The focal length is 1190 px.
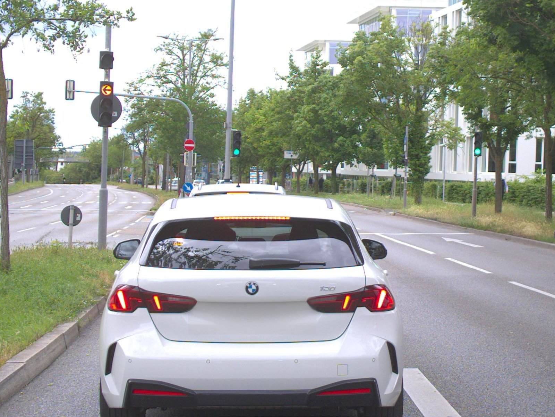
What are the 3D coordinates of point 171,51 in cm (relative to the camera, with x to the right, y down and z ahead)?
(-708, -1035, 7903)

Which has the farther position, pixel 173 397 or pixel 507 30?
pixel 507 30

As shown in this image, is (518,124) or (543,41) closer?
(543,41)

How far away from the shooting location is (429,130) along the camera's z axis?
6489cm

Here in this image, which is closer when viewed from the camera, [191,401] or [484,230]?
[191,401]

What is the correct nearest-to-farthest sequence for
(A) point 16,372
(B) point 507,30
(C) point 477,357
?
(A) point 16,372 → (C) point 477,357 → (B) point 507,30

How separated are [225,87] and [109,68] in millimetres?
57536

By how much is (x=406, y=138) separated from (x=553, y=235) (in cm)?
3544

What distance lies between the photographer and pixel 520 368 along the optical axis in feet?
33.6

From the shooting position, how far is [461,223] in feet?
139

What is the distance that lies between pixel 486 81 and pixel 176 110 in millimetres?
30639

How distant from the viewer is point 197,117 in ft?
213

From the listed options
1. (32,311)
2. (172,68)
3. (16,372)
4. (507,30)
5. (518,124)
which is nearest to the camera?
(16,372)

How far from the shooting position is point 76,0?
50.3 feet

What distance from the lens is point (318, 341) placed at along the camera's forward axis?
21.5ft

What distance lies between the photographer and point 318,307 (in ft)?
21.3

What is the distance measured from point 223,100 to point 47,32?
63.5 metres

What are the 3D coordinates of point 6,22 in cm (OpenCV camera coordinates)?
(-317, -215, 1385)

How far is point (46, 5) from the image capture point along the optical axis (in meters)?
14.9

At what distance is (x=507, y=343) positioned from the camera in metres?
11.8

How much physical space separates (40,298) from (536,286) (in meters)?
8.86

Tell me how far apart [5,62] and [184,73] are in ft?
210

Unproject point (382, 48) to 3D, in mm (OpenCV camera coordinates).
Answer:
(5473, -8217, 61691)
